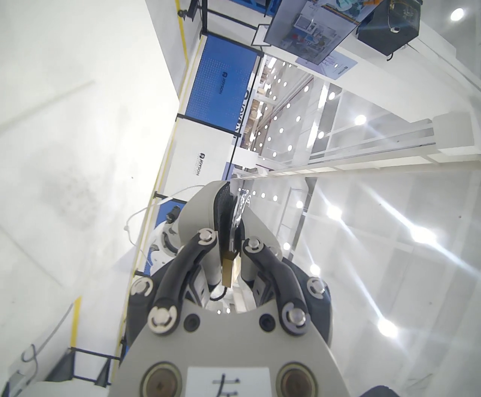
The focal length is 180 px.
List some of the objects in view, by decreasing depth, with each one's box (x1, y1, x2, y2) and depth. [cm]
1. white partition panel: [163, 118, 233, 200], 297.3 cm
2. blue partition panel: [185, 35, 257, 131], 285.5 cm
3. monitor screen: [265, 0, 381, 65], 180.2 cm
4. black box: [358, 0, 422, 56], 167.5 cm

